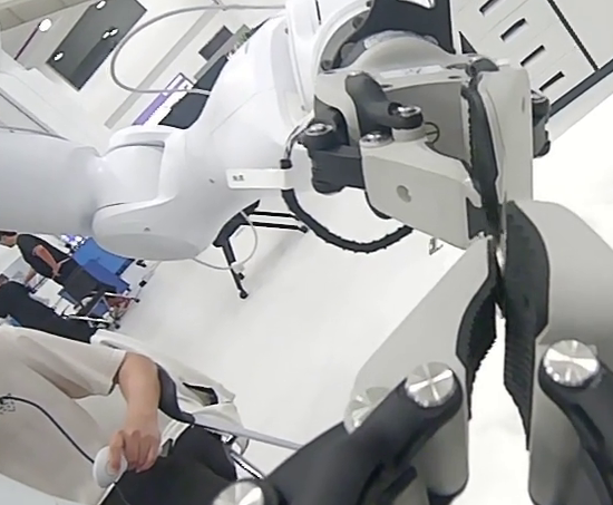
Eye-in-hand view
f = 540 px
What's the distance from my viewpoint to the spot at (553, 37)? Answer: Estimated at 1752 mm.
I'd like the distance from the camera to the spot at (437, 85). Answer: Somewhere near 183 mm.
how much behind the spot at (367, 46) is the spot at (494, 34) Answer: Around 1562 mm, I think.
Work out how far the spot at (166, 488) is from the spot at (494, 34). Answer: Roughly 1713 mm in a straight line.
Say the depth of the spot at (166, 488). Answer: 1358 mm or so.
